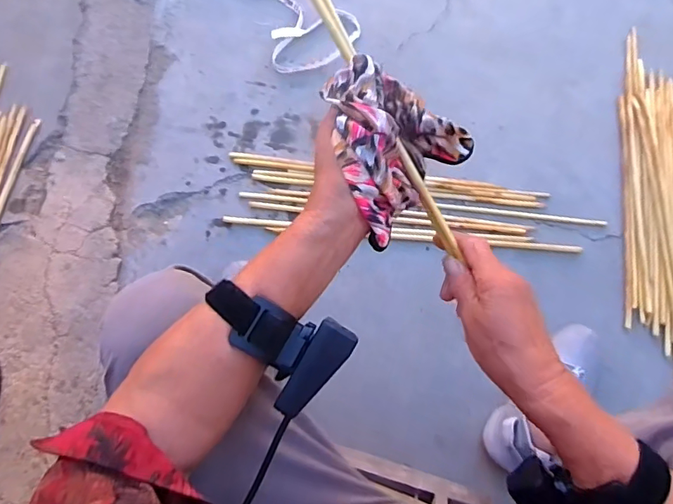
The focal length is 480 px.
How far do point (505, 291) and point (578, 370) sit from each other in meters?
0.409

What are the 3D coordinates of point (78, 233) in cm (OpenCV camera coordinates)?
(-42.8, -3.4, 79.6)

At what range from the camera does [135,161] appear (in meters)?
0.840

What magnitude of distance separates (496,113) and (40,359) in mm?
862

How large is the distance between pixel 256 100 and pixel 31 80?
0.422 meters

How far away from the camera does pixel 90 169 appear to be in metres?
0.822

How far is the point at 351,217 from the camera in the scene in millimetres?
341

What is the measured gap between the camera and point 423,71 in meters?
0.873

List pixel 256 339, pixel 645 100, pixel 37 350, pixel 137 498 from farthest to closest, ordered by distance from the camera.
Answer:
pixel 645 100 > pixel 37 350 > pixel 256 339 > pixel 137 498

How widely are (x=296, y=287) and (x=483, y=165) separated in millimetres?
621

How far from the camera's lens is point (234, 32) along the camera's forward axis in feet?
2.865

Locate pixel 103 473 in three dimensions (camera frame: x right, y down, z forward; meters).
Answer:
(-0.129, 0.121, 0.279)

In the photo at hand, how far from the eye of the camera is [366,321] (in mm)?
794

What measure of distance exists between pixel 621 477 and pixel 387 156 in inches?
9.95

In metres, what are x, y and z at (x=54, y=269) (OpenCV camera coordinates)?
(-0.458, 0.025, 0.786)

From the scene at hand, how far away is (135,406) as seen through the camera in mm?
296

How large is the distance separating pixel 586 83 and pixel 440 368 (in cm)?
58.2

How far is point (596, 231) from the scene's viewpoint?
801 mm

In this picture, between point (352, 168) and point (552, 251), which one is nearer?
point (352, 168)

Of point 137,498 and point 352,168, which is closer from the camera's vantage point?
point 137,498

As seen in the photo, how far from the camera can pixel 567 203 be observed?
2.692ft

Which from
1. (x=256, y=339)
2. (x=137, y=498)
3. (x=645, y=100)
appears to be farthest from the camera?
(x=645, y=100)

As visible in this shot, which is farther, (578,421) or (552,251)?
(552,251)
